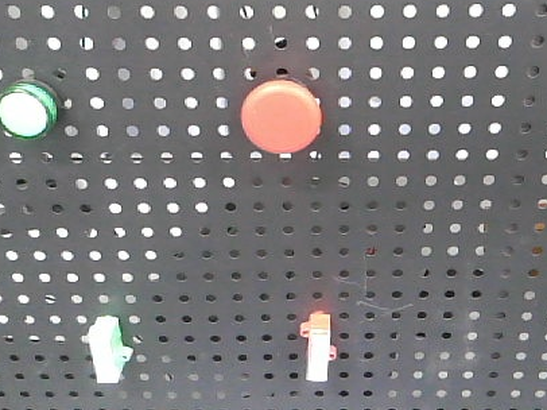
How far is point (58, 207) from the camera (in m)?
0.368
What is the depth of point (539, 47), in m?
0.330
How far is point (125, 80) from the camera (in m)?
0.334
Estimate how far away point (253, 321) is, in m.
0.404
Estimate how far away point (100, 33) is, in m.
0.323
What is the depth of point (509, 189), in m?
0.365
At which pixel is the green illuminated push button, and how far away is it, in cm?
(24, 111), 32.9 cm
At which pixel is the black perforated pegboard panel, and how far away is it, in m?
(231, 151), 0.353 m
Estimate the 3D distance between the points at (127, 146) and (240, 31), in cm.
8.8
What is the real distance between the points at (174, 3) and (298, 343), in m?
0.219
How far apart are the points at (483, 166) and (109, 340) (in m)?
0.239
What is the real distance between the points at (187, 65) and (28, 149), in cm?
10.2
